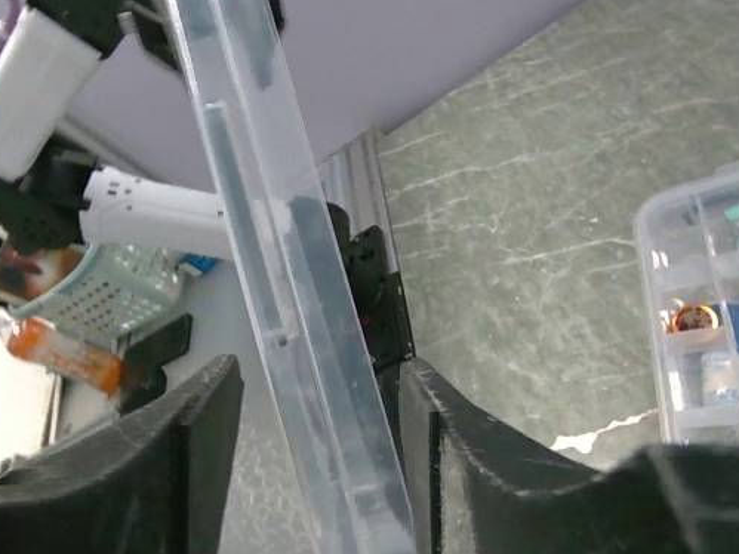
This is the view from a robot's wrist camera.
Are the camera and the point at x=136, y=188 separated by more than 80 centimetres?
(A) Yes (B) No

(B)

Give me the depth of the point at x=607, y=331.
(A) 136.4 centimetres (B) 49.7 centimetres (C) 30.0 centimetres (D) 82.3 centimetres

(B)

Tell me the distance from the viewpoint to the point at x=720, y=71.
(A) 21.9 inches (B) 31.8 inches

(A)

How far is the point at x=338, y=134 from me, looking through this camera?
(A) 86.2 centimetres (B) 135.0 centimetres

(A)

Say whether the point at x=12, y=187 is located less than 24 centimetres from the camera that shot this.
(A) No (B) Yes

(A)

